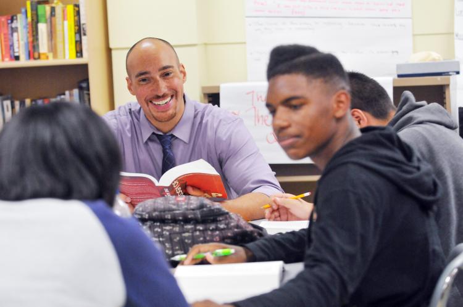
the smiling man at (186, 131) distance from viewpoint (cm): 324.2
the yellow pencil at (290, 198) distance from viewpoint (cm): 267.2
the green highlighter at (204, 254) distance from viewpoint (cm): 209.8
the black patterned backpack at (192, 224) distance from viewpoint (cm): 219.5
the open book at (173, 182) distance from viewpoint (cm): 269.6
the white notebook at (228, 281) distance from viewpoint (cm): 198.6
